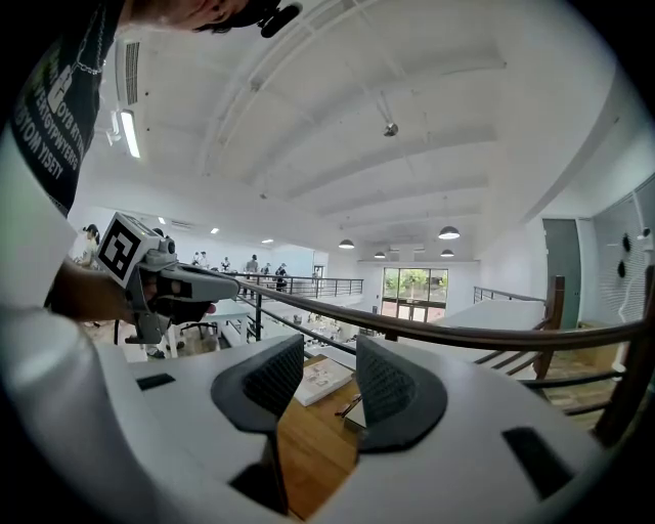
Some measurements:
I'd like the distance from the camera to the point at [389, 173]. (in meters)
3.52 metres
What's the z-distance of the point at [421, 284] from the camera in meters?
6.40 metres
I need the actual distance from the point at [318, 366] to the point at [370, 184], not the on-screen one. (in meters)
4.65 metres
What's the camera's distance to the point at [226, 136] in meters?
2.11 metres
